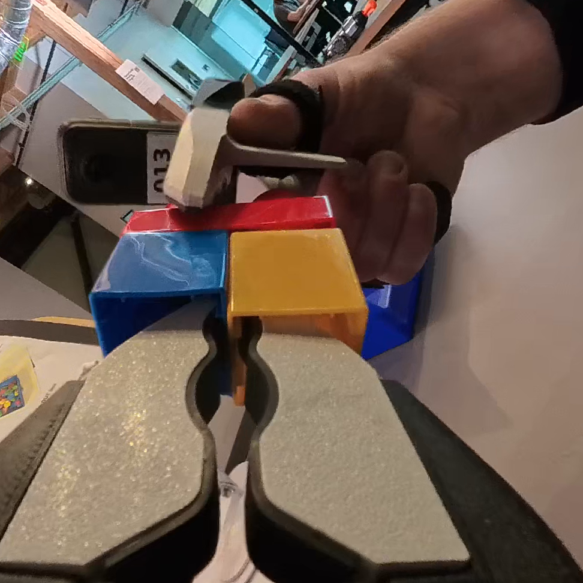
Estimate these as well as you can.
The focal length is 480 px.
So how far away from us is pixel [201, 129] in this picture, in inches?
6.3 in

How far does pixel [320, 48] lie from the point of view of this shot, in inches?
204.4 in

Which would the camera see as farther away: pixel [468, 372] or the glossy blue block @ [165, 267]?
pixel [468, 372]

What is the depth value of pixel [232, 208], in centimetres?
15.0 cm

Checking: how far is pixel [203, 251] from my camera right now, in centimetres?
12.9 cm

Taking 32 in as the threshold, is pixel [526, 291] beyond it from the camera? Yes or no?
no

